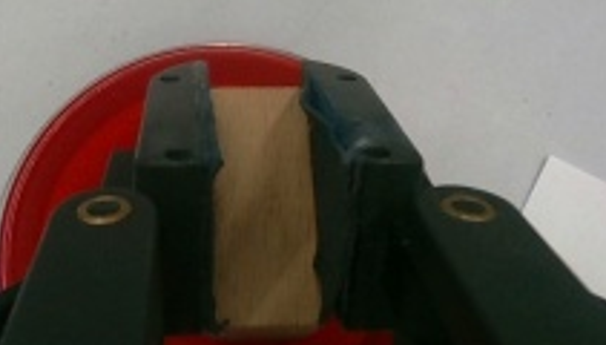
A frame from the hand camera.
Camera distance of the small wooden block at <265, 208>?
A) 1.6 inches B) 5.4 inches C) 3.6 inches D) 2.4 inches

C) 3.6 inches

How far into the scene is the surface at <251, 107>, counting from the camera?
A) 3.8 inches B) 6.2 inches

A) 3.8 inches

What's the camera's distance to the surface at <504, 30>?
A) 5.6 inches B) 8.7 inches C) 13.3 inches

A) 5.6 inches

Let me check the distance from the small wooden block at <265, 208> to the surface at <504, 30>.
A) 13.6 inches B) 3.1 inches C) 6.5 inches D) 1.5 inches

B) 3.1 inches

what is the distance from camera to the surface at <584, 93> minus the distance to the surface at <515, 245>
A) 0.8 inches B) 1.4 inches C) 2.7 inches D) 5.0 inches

C) 2.7 inches

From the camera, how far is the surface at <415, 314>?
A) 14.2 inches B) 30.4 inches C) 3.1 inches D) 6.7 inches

C) 3.1 inches

